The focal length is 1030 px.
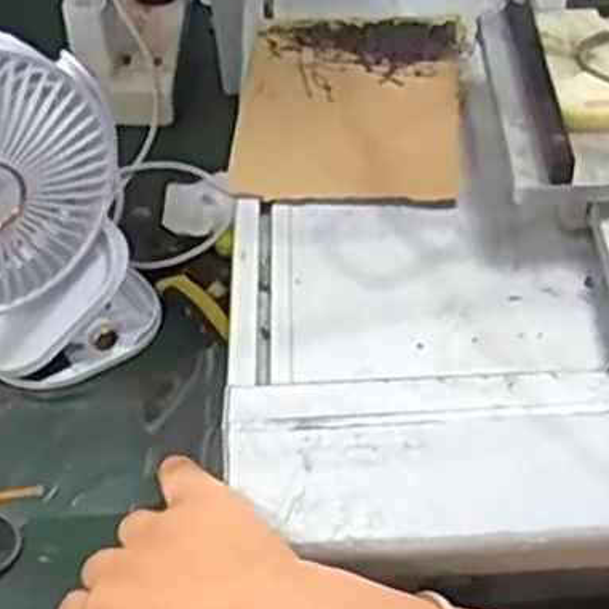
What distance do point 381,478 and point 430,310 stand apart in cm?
8.5

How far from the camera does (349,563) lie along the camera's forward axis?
40.4 cm

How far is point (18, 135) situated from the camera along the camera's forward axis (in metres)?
0.58

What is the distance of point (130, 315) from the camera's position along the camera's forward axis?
0.68 metres

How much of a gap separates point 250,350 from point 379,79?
0.670 ft

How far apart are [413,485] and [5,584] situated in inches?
9.81

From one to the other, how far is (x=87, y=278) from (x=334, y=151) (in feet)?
0.60

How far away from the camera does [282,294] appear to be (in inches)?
18.61

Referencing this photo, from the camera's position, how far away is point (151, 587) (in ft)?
1.23

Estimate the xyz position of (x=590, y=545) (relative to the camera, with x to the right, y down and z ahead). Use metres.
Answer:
(0.115, 0.097, 0.400)

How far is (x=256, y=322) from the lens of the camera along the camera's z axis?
463 millimetres

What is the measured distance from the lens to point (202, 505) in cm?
39.8

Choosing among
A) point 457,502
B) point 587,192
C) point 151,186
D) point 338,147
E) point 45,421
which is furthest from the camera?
point 151,186

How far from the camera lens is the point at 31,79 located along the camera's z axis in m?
0.56

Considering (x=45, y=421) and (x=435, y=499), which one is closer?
(x=435, y=499)

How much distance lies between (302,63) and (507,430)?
0.892ft

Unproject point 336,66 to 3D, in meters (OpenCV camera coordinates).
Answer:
(0.019, -0.127, 0.588)

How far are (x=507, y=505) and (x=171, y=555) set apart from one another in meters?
0.13

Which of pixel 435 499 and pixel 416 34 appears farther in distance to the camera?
pixel 416 34

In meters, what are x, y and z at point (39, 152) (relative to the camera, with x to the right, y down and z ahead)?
(-0.138, -0.077, 0.586)

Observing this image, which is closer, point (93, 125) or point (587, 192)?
point (587, 192)

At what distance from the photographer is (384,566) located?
15.93 inches

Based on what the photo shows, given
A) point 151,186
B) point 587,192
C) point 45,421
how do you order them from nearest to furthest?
point 587,192 < point 45,421 < point 151,186
